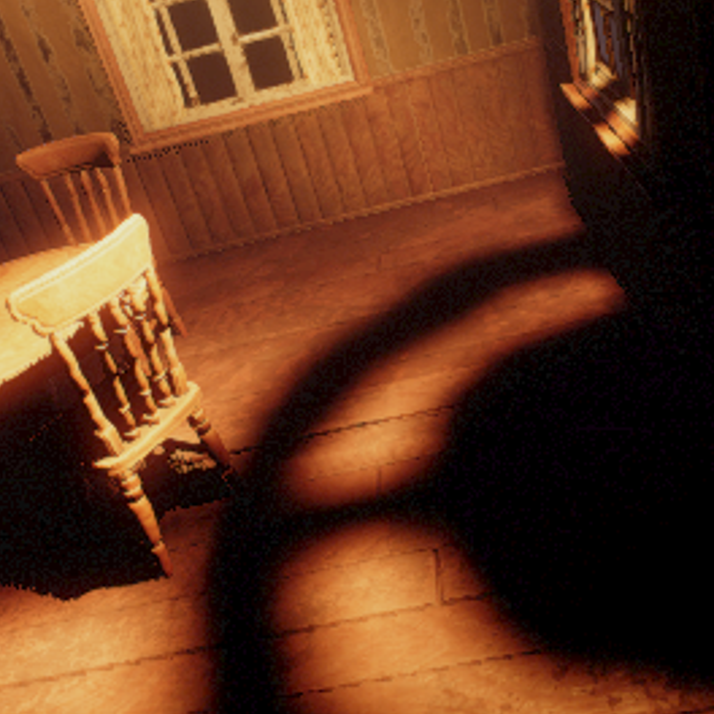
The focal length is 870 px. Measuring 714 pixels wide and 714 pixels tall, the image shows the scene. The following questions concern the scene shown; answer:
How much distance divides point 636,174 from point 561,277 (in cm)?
130

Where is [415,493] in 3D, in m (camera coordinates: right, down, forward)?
(0.22, 0.48, 3.26)

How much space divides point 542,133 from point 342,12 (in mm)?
1486

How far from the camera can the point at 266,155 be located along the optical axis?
218 inches

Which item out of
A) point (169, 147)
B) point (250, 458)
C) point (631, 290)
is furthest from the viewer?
point (169, 147)

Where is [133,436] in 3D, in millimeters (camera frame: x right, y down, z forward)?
(-772, 260, 3076)

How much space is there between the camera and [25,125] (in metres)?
5.49

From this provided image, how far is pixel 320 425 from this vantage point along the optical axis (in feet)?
12.3

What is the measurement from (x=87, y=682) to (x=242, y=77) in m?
3.68

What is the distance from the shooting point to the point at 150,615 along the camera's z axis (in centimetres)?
311

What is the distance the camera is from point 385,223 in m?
5.52

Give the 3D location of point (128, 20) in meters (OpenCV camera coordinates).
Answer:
(-1.38, -2.06, 5.09)

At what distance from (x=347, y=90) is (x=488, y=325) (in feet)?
6.58

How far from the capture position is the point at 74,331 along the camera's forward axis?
331 cm

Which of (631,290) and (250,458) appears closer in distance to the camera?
(250,458)

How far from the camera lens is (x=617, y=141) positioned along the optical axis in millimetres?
3354

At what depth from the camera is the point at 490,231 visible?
4995 millimetres

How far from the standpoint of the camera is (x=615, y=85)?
3626mm

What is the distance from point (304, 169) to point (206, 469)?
251 centimetres

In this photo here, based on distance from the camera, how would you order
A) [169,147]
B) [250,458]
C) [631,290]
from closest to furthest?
[250,458], [631,290], [169,147]

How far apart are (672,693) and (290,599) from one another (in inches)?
48.4
